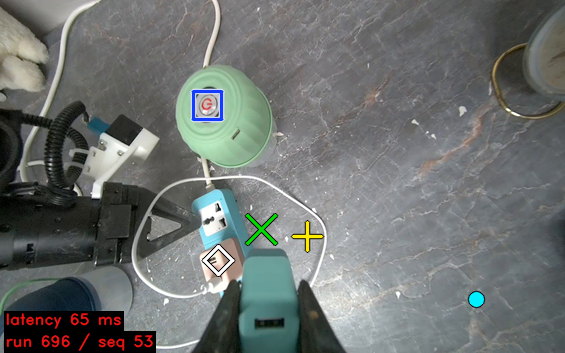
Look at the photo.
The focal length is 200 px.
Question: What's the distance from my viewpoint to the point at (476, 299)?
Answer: around 8.2 inches

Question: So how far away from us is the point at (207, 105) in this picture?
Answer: around 6.6 inches

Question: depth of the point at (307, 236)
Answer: around 9.9 inches

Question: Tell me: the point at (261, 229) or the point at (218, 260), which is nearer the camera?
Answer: the point at (218, 260)

